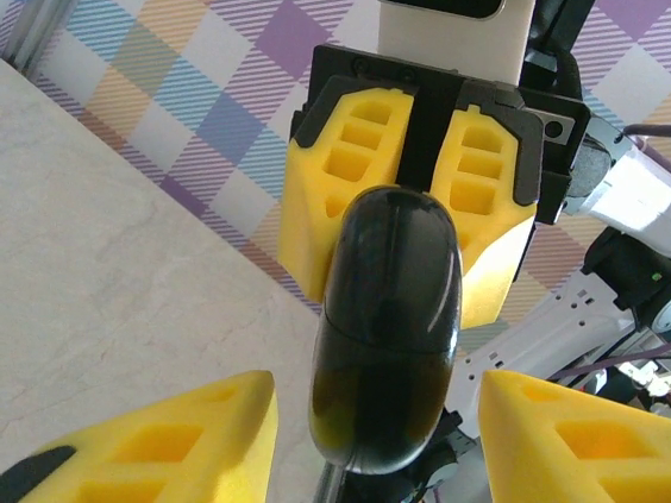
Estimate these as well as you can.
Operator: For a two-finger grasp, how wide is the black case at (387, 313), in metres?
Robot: About 0.019 metres across.
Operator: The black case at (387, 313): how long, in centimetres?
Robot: Roughly 4.4 centimetres at its longest.
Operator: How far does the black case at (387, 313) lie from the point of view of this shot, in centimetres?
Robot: I'd estimate 6.2 centimetres.
